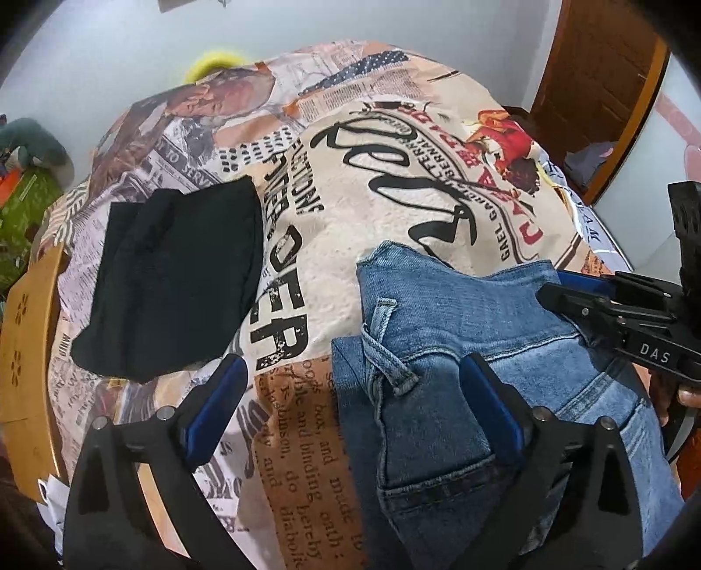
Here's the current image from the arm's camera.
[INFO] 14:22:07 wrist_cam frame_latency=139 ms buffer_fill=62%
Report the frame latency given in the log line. 139 ms
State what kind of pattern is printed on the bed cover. newspaper-style print with words and pictures
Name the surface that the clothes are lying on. a bed with a printed cover
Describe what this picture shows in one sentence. Black gripper jaws with blue pads are at a piece of blue denim clothing on a bed with a printed cover, next to a folded black cloth.
How much greater is the camera distance to pixel [232, 147] than to pixel [572, 283]? Measure in m. No need to be exact. 0.19
